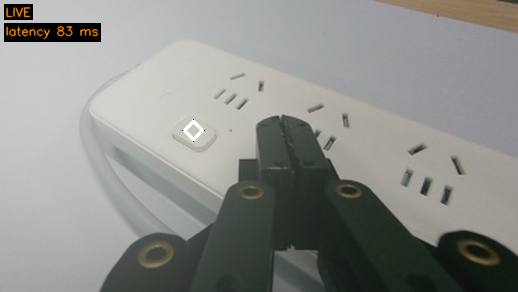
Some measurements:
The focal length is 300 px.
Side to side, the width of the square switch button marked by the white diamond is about 0.5 in.
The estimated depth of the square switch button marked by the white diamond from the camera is 4.8 in.
